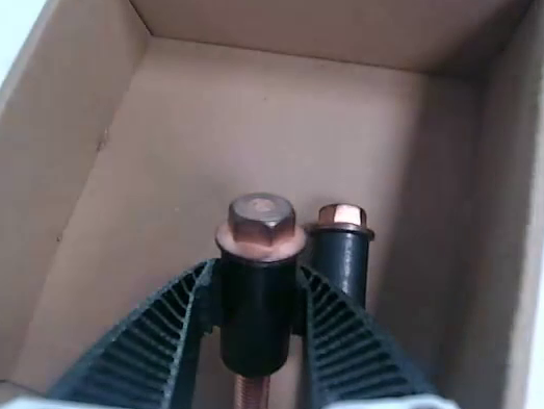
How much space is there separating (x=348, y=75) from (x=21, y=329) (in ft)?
0.589

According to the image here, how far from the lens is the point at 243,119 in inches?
8.53

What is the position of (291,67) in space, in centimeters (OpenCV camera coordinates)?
(0.9, -6.5, 22.3)

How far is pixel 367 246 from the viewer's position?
173mm

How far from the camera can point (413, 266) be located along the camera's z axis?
0.599 ft

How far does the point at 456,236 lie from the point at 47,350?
17.0 cm

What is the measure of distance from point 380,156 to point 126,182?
11.4 centimetres

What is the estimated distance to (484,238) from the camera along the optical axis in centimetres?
16.8

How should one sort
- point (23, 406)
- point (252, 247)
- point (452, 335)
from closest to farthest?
1. point (23, 406)
2. point (252, 247)
3. point (452, 335)

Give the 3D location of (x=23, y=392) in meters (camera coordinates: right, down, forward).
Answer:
(-0.098, 0.074, 0.184)

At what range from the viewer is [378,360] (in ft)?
0.309

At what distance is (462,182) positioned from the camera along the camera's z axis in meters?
0.192

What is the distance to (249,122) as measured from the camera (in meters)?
0.216

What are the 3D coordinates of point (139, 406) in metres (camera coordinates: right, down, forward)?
(-0.024, 0.036, 0.085)

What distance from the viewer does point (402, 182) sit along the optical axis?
0.640 feet

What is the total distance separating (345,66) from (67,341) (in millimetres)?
171

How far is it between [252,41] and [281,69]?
0.019 m

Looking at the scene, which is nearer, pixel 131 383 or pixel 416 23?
pixel 131 383

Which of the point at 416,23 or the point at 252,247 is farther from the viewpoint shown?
the point at 416,23

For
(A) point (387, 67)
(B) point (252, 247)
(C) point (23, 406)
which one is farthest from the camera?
(A) point (387, 67)

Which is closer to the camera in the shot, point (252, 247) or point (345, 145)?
point (252, 247)

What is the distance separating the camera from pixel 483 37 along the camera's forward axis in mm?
185

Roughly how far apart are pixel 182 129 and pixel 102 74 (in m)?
0.044
